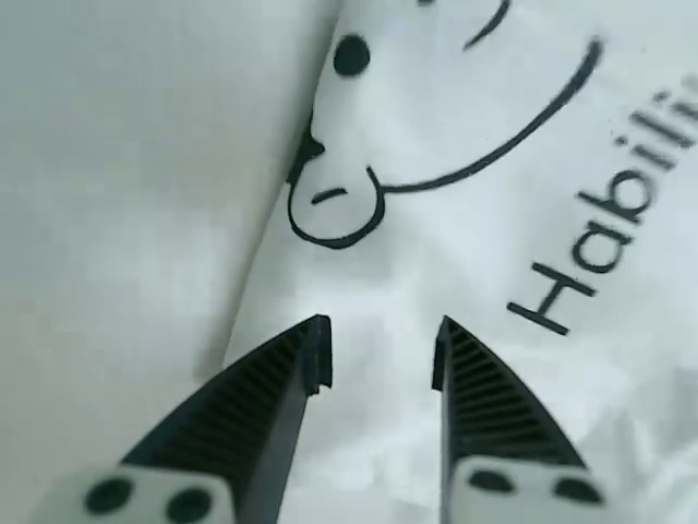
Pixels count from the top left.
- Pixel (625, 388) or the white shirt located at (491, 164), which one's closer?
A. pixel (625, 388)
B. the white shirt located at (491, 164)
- B. the white shirt located at (491, 164)
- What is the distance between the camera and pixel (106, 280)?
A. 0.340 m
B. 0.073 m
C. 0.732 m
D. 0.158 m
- D. 0.158 m
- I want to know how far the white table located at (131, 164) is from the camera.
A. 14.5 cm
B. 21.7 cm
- A. 14.5 cm
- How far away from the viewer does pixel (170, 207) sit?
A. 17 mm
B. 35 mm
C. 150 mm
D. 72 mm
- C. 150 mm
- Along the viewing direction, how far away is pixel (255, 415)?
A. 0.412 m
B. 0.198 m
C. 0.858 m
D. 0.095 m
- D. 0.095 m
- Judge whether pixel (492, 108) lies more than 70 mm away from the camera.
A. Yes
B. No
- A. Yes
